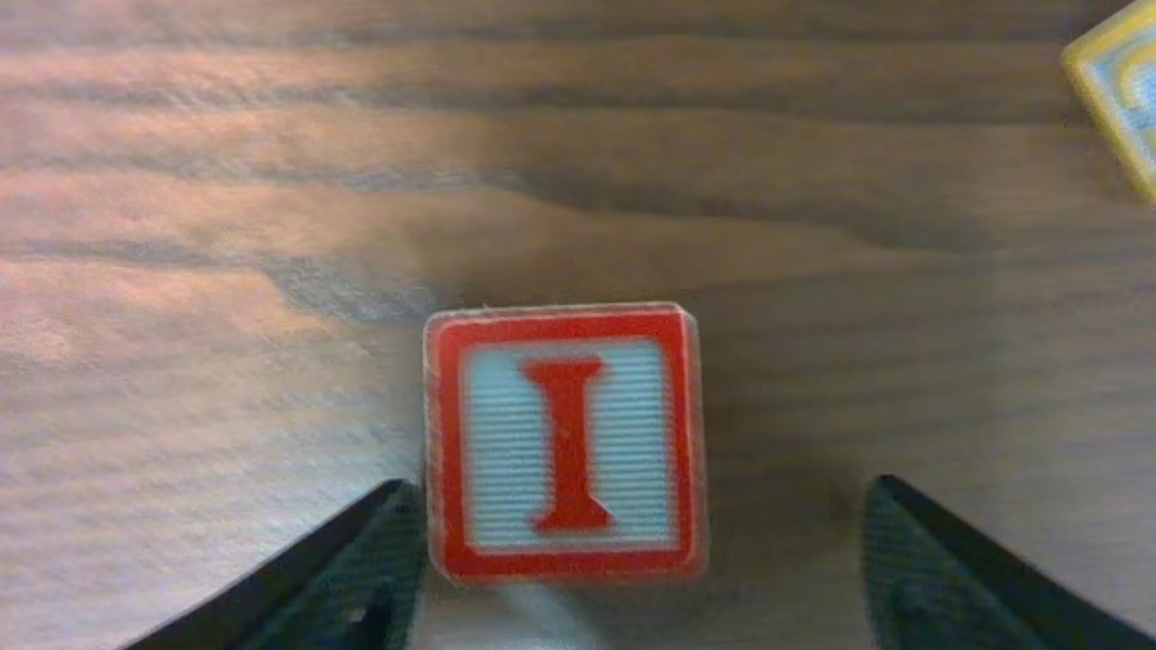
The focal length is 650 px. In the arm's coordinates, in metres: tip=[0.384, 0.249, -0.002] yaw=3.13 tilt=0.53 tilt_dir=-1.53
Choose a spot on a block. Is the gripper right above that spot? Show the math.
Block: pixel (565, 471)
Where the gripper would land: (630, 529)
Gap right in the picture ~ -0.006 m
Gap up in the picture ~ 0.012 m
Picture right, in the arm's axes = (cos(yaw), sin(yaw)) = (cos(3.13), sin(3.13)) = (-1.000, 0.012)
Picture up, in the arm's axes = (-sin(yaw), cos(yaw)) = (-0.012, -1.000)
Move = gap right * picture right + gap up * picture up = -0.006 * (-1.000, 0.012) + 0.012 * (-0.012, -1.000) = (0.006, -0.012) m
New position = tip + move = (0.384, 0.249) + (0.006, -0.012) = (0.390, 0.237) m
Length of the move = sqrt(0.006**2 + (-0.012)**2) = 0.013 m
Lined up (within 0.02 m)? 0.013 < 0.02, so yes
